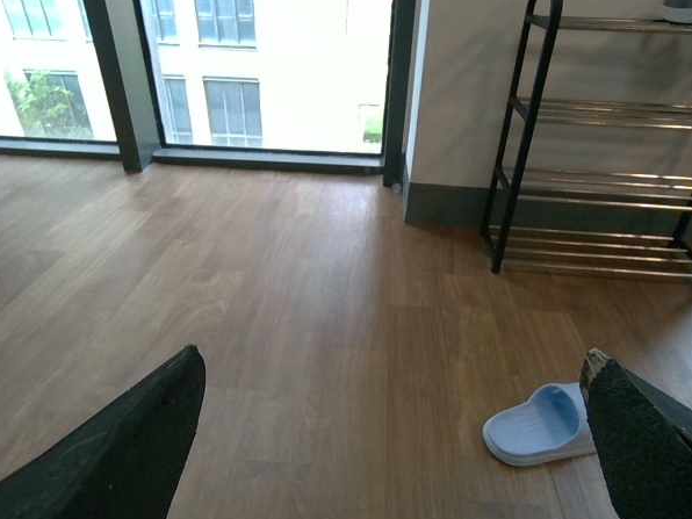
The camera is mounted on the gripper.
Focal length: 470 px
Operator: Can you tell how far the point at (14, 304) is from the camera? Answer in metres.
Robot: 0.92 meters.
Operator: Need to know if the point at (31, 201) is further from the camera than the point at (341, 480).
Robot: Yes.
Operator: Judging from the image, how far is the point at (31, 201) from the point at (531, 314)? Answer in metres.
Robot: 1.37 meters.
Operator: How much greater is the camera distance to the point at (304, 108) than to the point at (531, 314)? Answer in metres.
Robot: 0.77 meters.
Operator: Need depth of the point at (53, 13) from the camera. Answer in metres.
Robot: 1.58 meters.
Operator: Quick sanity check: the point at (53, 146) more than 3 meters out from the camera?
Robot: No.
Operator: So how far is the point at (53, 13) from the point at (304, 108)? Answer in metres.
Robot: 0.90 meters.
